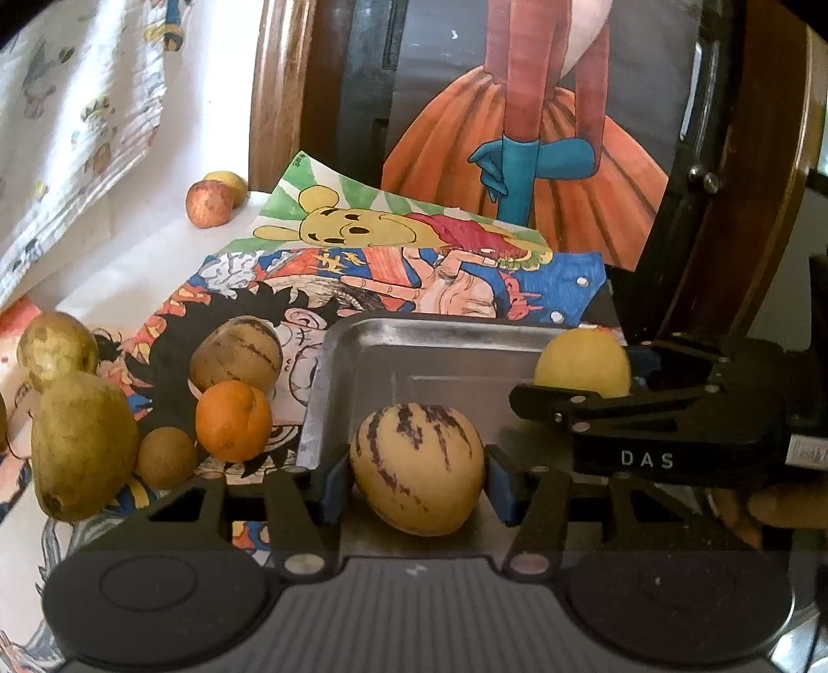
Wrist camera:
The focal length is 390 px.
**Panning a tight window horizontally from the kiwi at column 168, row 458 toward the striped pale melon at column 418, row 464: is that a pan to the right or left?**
Right

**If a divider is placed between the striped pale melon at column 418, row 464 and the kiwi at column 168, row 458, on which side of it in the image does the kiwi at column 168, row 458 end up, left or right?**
Left

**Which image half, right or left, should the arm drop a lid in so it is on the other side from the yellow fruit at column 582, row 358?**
Left

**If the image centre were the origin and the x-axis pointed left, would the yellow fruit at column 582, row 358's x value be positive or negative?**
Negative

